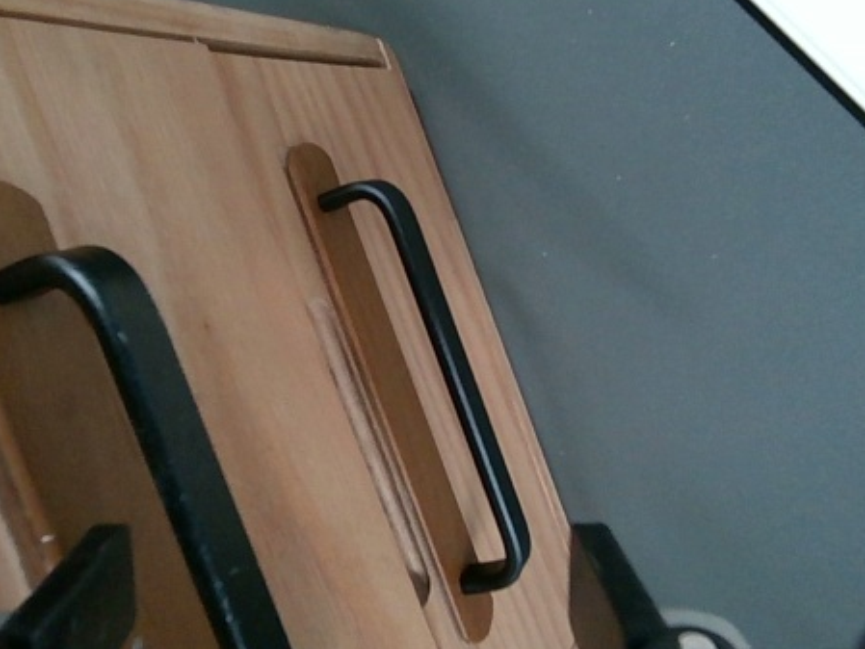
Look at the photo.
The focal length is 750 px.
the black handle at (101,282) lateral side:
left
